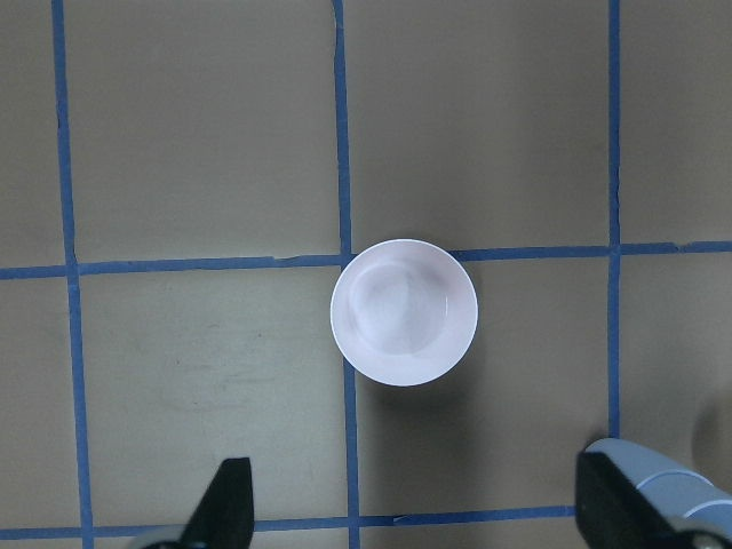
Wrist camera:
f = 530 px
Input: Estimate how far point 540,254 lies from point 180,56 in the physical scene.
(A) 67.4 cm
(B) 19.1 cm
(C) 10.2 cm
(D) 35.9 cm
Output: D
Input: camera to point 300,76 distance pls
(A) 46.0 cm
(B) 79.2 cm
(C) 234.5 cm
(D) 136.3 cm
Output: A
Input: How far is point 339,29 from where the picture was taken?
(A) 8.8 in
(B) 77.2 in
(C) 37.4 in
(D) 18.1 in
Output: D
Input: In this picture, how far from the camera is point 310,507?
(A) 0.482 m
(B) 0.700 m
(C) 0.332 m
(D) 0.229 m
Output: A
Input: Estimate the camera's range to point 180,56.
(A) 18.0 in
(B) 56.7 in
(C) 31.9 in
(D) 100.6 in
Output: A
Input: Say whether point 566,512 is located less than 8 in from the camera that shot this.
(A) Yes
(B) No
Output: B
